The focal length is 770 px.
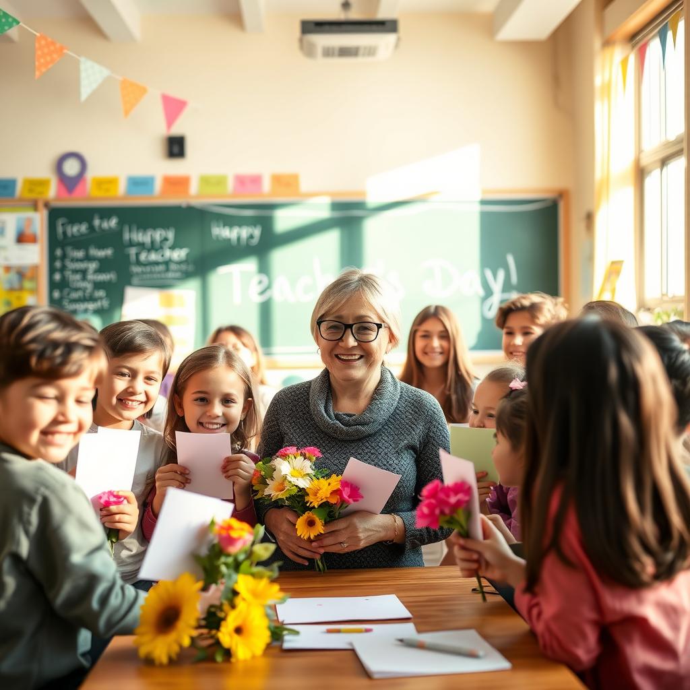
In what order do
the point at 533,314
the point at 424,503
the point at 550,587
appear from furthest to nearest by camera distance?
the point at 533,314, the point at 424,503, the point at 550,587

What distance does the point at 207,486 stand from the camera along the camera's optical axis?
1886mm

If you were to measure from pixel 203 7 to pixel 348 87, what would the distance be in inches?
39.0

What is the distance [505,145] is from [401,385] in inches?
126

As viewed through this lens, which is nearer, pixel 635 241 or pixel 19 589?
pixel 19 589

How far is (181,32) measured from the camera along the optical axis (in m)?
4.73

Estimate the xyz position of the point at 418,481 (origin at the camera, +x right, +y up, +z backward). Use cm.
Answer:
(19, -36, -200)

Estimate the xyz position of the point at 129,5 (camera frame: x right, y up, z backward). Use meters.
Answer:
(-1.25, 1.98, -4.46)

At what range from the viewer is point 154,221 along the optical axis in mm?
4832

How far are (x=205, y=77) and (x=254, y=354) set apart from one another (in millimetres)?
1901

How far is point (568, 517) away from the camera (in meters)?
1.15

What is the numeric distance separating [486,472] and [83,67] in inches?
138

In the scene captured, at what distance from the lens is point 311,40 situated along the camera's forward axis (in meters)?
3.91

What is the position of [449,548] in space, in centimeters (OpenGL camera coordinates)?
(39, -76, -286)

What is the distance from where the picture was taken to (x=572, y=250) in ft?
15.8

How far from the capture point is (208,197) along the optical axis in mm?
4797

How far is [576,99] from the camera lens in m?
4.72

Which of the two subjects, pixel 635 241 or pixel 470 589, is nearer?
pixel 470 589

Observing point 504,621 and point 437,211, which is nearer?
point 504,621

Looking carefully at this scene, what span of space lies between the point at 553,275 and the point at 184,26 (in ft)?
9.14

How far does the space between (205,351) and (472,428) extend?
787 mm

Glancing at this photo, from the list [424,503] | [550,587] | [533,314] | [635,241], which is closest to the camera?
[550,587]

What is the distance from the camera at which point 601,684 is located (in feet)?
3.96
